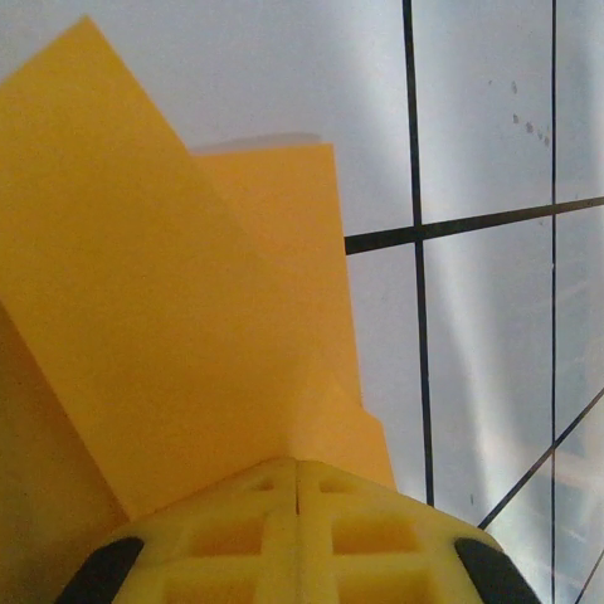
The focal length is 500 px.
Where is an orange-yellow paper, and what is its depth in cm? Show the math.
Position in the image: (180, 352)
Opposite edges: (25, 67), (257, 462)
Span in the image = sqrt((257 - 25)^2 + (462 - 67)^2) = 458 px
Physical span ≈ 6.9 cm
Depth = focal length * physical span / span in the image = 500 * 6.9 / 458 = 7.5 cm
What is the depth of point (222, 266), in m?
0.081
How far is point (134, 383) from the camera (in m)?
0.072
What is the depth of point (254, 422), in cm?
8.7
